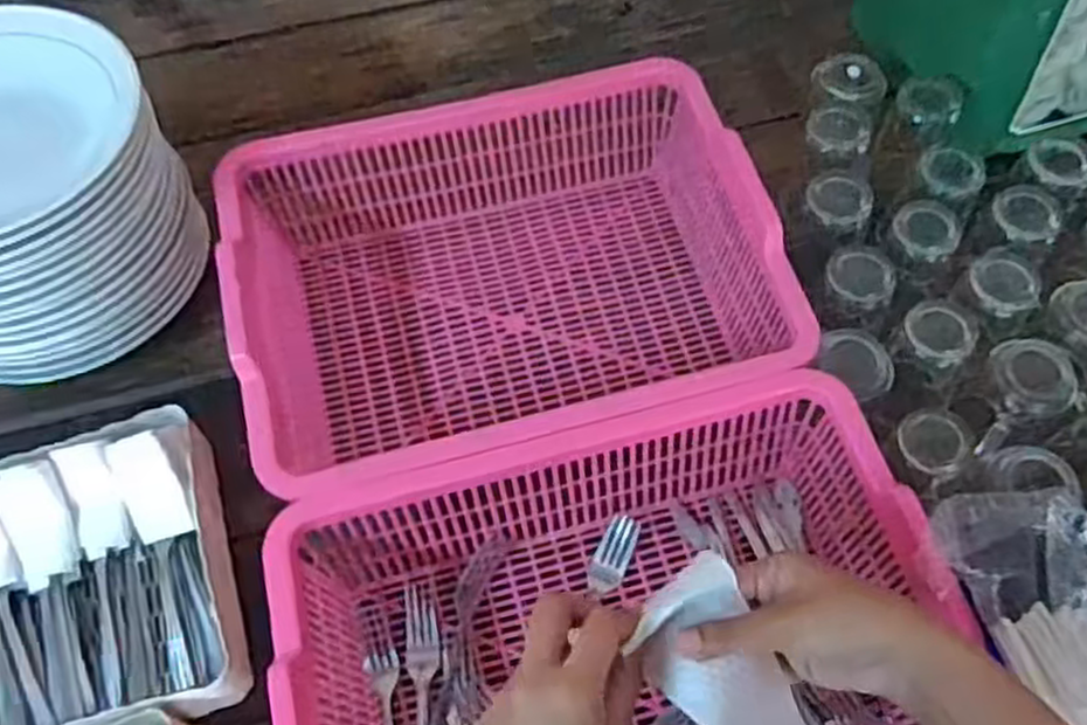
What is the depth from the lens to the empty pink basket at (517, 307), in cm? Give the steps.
Edge pixels: (224, 338), (769, 193)
Physical size across the view: about 44.1 cm
Size in pixels = sqrt((769 - 224)^2 + (338 - 193)^2) = 564 px
Focal length: about 910 px
Depth = focal length * physical size / size in pixels = 910 * 44.1 / 564 = 71.2 cm
